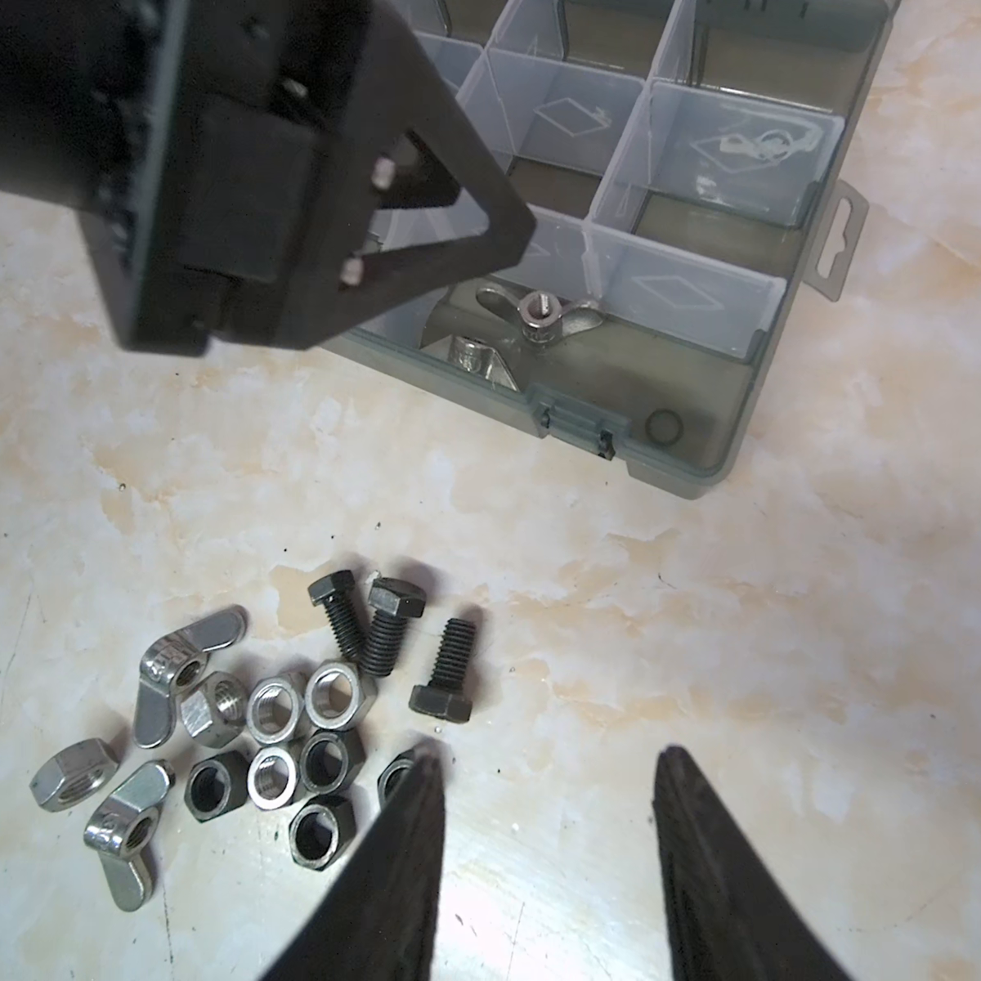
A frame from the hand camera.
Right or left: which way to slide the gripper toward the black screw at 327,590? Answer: left
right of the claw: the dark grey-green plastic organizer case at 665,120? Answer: yep
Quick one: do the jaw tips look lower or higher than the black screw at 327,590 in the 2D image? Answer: lower
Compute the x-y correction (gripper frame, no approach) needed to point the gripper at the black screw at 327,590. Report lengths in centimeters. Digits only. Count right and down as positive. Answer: (-8.7, 5.5)
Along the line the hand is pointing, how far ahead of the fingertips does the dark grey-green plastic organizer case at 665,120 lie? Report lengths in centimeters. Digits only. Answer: 19.5
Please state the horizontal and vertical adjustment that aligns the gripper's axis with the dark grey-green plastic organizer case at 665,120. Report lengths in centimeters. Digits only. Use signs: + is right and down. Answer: (5.0, -10.4)
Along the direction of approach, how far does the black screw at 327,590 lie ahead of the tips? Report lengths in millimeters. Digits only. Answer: 118
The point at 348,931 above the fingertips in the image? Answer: nope
